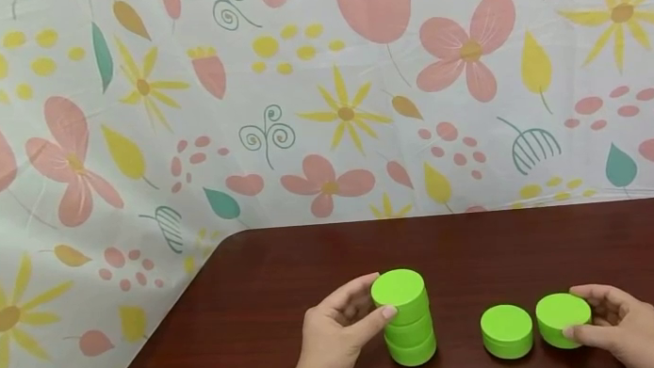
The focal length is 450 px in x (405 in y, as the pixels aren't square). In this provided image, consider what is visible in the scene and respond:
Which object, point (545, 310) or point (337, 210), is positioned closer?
point (545, 310)

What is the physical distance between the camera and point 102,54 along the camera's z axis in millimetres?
578

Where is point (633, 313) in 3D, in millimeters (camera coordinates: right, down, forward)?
(282, 133, 370)

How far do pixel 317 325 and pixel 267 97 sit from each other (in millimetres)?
372

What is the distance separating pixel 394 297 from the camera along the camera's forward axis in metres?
0.423

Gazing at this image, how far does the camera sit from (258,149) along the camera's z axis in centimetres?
72.6

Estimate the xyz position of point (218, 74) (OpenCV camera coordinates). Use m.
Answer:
(-0.147, -0.169, 0.664)

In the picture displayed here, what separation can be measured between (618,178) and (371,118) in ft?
1.235

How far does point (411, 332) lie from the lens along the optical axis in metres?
0.444

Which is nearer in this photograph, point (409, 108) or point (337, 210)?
point (409, 108)

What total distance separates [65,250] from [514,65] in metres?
0.549

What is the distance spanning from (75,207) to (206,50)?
0.279 metres

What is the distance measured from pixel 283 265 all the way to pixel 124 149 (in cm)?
29.4

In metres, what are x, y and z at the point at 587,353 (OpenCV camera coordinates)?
(0.268, 0.196, 0.422)

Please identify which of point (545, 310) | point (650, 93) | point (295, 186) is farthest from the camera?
point (295, 186)

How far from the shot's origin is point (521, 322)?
1.441ft

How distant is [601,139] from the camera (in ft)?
1.846

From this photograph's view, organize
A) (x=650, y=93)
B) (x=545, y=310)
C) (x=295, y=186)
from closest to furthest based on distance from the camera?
(x=545, y=310)
(x=650, y=93)
(x=295, y=186)

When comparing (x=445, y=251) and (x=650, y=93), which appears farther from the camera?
(x=445, y=251)

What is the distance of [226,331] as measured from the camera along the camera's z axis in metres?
0.615

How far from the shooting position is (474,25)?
0.524 meters

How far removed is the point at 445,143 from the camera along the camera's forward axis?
0.630 metres

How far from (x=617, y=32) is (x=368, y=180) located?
40.1cm
